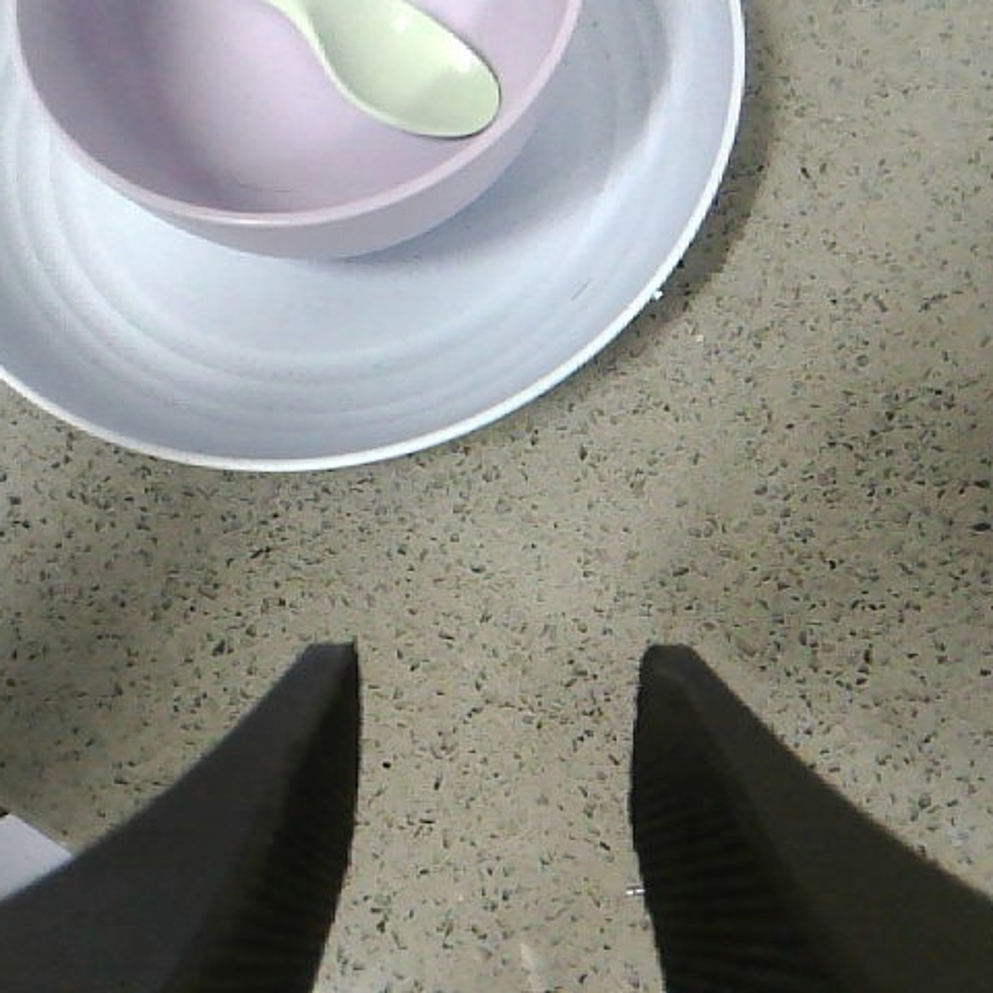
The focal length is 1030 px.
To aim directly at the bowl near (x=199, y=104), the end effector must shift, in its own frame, up.
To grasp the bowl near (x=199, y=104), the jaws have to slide left.
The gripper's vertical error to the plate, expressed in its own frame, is 5mm up.
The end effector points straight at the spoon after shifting 26mm left and 73mm up.
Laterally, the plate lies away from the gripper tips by 80mm left.
